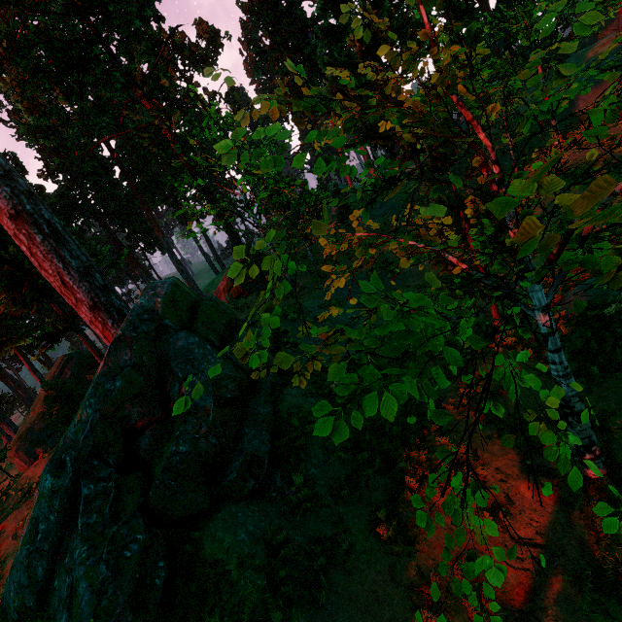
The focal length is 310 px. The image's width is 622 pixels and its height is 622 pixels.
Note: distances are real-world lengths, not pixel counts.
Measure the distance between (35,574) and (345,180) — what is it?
251 ft

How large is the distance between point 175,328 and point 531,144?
27377 millimetres

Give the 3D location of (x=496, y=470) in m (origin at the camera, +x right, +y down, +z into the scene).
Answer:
(3.45, 2.98, 5.79)

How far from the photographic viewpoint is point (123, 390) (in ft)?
24.4

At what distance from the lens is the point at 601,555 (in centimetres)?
425

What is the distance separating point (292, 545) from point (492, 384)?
5777 mm

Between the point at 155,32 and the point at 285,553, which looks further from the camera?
the point at 155,32

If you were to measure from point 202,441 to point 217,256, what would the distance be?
183 ft

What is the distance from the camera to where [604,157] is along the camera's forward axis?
55.5 feet

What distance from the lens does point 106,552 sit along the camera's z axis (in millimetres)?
5441

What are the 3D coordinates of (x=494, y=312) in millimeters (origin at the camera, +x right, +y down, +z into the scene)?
(5725, 46, 9719)

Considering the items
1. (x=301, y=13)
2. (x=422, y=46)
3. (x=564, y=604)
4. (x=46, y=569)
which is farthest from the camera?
(x=301, y=13)

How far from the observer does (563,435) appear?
6.10 feet

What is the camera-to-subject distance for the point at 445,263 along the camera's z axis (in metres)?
9.48

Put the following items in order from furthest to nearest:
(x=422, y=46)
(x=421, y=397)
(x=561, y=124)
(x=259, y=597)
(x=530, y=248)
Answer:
(x=561, y=124)
(x=422, y=46)
(x=259, y=597)
(x=530, y=248)
(x=421, y=397)

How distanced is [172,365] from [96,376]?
1729 millimetres

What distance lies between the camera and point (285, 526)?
6188 millimetres

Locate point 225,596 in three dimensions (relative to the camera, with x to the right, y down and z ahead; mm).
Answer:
(-1400, 4697, 5121)

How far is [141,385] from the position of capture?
7609 mm

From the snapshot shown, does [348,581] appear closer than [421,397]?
No

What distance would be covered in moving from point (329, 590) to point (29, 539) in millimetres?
6467

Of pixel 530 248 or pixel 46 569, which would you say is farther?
pixel 46 569

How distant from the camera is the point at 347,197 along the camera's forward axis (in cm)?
231
